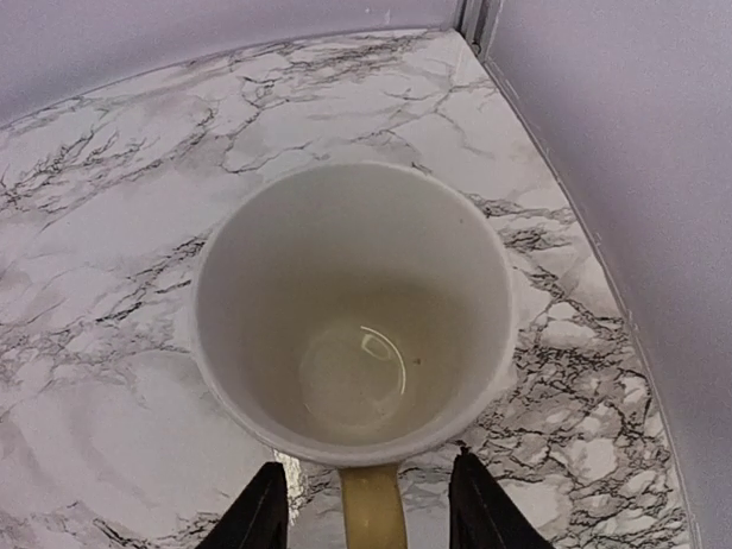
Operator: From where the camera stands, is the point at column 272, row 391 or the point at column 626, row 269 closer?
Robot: point at column 272, row 391
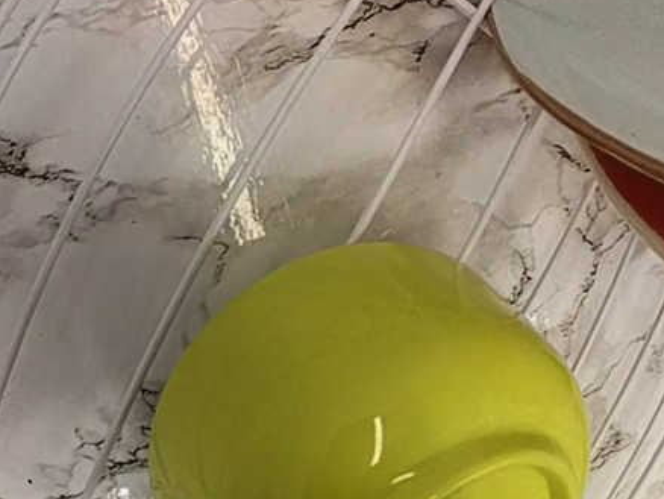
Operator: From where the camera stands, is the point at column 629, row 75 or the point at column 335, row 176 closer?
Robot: point at column 629, row 75
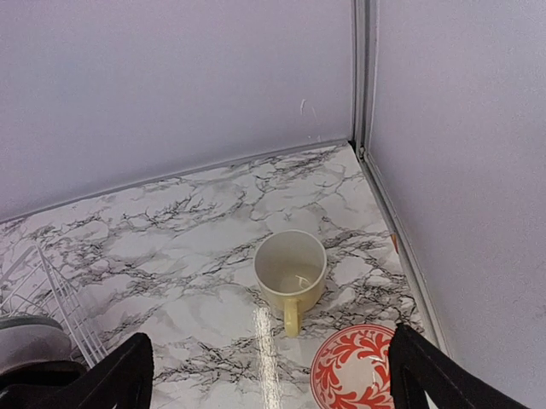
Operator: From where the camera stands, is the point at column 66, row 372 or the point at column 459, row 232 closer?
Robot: point at column 66, row 372
